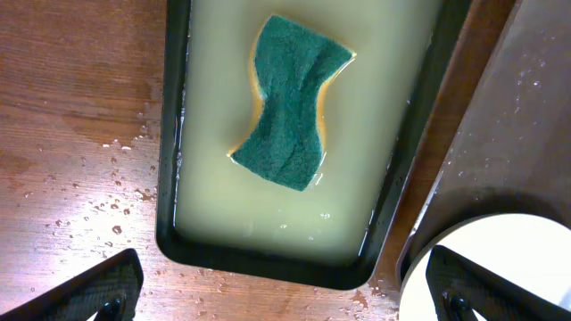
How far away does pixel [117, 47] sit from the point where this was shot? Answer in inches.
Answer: Roughly 9.2 in.
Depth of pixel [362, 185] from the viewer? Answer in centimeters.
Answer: Looks like 26.1 cm.
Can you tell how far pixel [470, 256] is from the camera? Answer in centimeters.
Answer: Pixel [470, 256] sits about 28.5 cm away.
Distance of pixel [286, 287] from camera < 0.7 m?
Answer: yes
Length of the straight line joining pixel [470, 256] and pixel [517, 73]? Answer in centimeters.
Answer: The distance is about 17.4 cm.
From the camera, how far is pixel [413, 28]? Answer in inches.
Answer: 8.7 in or so.
